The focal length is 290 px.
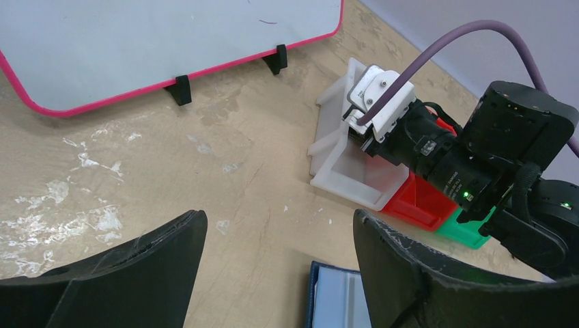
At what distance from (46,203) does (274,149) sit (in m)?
0.241

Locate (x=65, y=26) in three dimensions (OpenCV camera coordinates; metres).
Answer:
(-0.184, -0.113, 0.234)

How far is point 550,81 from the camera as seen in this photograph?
2.302 feet

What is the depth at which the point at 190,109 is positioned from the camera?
0.345 meters

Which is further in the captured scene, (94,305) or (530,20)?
(530,20)

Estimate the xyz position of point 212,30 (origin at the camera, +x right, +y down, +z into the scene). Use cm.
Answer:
(-9.0, -15.0, 32.2)

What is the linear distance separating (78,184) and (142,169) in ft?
0.182

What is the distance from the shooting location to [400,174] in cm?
39.7

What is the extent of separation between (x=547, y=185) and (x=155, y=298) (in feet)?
1.061

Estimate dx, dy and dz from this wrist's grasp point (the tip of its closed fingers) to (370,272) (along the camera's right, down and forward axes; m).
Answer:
(0.038, 0.017, -0.032)

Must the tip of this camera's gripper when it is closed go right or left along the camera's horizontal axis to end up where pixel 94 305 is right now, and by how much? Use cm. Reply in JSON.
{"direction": "left", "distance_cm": 3.7}

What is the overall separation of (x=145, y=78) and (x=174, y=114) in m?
0.051

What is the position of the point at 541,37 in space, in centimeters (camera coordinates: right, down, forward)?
(52.5, -27.5, 61.7)

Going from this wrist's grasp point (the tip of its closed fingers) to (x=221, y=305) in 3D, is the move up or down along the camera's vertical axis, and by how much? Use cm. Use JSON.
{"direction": "down", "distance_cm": 11.8}

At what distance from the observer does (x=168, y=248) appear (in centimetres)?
10.3

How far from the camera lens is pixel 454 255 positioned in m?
0.528

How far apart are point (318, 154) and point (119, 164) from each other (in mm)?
233

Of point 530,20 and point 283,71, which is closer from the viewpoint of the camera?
point 283,71

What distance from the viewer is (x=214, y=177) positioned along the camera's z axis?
0.338 metres

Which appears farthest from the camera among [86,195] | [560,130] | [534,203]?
[86,195]

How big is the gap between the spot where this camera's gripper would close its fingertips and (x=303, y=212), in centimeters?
24.2

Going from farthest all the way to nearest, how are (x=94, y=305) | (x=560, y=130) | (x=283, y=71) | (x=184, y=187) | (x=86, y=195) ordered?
(x=283, y=71), (x=184, y=187), (x=86, y=195), (x=560, y=130), (x=94, y=305)

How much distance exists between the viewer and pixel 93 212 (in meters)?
0.267

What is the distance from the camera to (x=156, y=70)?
11.71 inches

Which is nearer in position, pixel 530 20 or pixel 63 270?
pixel 63 270

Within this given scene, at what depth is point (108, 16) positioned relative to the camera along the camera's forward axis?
251 millimetres

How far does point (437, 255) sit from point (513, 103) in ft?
0.658
